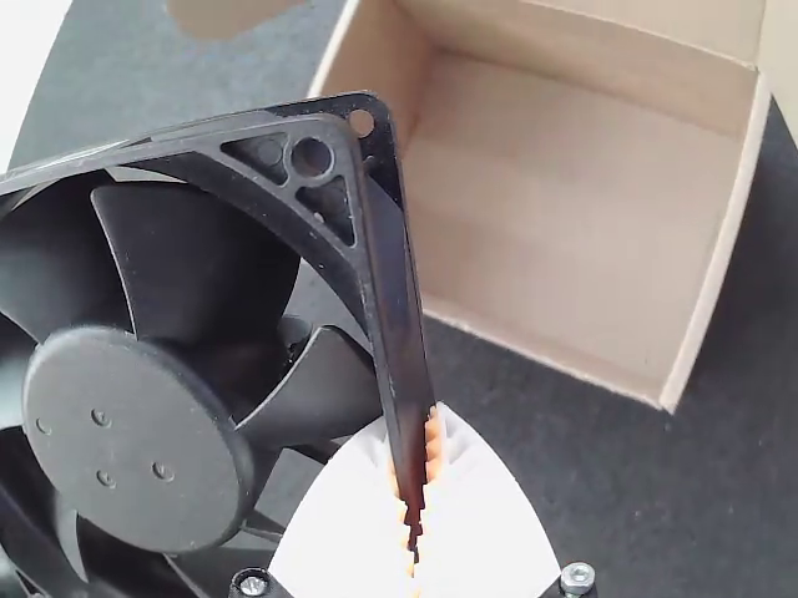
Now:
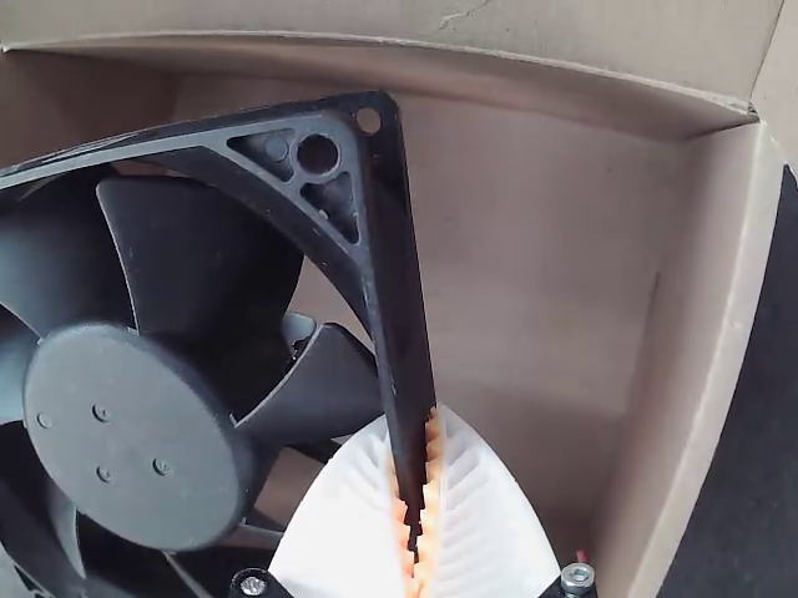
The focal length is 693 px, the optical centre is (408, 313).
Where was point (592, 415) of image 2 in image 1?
[671, 301]
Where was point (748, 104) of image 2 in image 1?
[754, 65]
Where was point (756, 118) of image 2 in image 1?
[757, 72]
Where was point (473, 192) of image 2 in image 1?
[616, 153]
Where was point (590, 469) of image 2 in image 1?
[666, 340]
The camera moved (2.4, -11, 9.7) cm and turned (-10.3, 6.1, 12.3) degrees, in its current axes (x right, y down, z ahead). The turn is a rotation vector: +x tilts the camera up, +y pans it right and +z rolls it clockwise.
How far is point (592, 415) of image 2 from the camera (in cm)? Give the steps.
Same point in image 1: (671, 301)
Lens distortion: too large to triangulate
Depth by eye ~ 19.7 cm
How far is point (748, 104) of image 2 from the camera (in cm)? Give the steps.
Same point in image 1: (754, 65)
Lens distortion: too large to triangulate
Depth by eye ~ 8.6 cm
